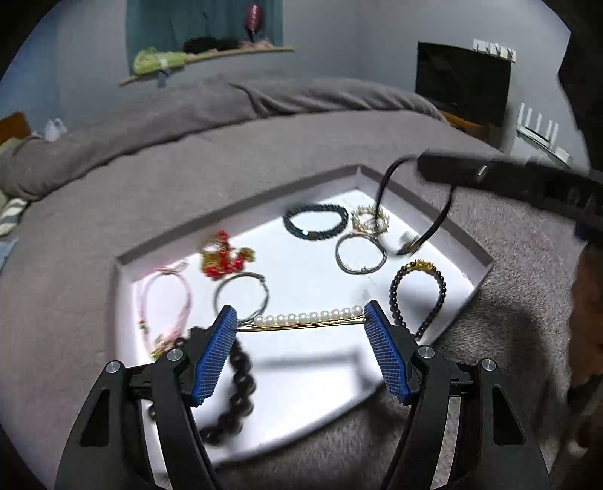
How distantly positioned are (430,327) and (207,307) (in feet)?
0.57

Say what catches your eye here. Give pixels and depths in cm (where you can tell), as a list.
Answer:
- small-bead bracelet (418, 294)
- dark large-bead bracelet (237, 392)
- pink cord bracelet (166, 302)
- dark braided bracelet (316, 222)
- pearl hair pin (307, 320): 11.4 cm
- white floor (450, 276): 17.8 cm

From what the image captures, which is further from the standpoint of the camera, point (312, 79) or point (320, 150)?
point (312, 79)

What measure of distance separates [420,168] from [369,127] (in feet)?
1.59

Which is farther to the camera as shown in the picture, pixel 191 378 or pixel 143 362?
pixel 143 362

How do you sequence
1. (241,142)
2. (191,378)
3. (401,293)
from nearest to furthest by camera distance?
1. (191,378)
2. (401,293)
3. (241,142)

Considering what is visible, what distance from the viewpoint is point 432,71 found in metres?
1.03

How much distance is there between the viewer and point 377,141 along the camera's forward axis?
1.412ft

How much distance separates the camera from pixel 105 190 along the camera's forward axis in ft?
1.15

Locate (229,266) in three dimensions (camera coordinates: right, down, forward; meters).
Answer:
(-0.064, 0.015, 0.198)

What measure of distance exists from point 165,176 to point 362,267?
370mm

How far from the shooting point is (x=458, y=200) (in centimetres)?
26.4

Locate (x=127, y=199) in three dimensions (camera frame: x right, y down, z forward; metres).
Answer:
(-0.296, -0.084, 0.309)

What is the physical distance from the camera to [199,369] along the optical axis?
0.07 m

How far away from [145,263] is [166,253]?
0.03 meters

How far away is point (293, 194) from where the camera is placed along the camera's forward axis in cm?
24.1

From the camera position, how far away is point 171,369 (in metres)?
0.06

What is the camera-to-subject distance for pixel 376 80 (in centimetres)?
169.0
